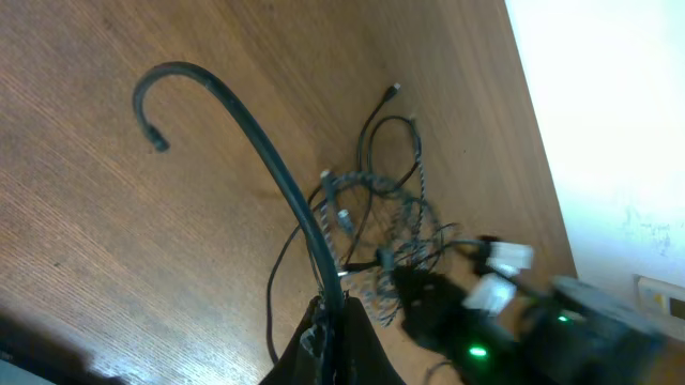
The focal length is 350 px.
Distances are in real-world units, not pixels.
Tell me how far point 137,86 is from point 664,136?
742 mm

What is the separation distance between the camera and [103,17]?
0.909ft

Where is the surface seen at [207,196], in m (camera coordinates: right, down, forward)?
(-0.137, 0.003, 0.348)

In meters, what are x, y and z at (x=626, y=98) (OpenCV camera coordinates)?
(0.457, -0.152, 0.554)

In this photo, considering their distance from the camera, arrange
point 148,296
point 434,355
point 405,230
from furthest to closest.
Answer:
1. point 434,355
2. point 405,230
3. point 148,296

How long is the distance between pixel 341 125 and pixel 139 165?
22.4cm

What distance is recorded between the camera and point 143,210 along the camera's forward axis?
318 millimetres

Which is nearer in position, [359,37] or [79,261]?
[79,261]

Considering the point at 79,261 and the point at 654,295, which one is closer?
the point at 79,261

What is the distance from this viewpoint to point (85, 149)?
28.5 cm

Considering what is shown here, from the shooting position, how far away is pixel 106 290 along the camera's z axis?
31.1 cm

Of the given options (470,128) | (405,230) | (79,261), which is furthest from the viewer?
(470,128)

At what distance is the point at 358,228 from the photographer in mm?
470

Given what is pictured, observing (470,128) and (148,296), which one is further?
(470,128)

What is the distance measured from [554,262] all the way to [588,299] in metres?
0.697

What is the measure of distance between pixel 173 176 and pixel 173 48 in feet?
0.381

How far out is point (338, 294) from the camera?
0.089m

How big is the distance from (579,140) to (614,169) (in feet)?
0.278

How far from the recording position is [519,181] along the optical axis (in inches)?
27.40

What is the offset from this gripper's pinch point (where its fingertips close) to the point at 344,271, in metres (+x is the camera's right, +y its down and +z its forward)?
(0.002, 0.071, 0.373)

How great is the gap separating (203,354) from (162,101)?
0.266 m

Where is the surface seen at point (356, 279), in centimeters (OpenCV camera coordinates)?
(1.9, 12.0, 48.4)

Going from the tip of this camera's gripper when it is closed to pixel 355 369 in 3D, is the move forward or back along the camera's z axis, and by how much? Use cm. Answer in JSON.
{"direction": "back", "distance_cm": 3.6}

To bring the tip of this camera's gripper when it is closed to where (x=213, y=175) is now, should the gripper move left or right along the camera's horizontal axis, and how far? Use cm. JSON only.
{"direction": "left", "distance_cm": 13.0}

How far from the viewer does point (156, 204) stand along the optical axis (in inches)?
12.71

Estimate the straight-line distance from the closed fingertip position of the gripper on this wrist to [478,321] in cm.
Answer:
27.4

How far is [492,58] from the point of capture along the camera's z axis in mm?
579
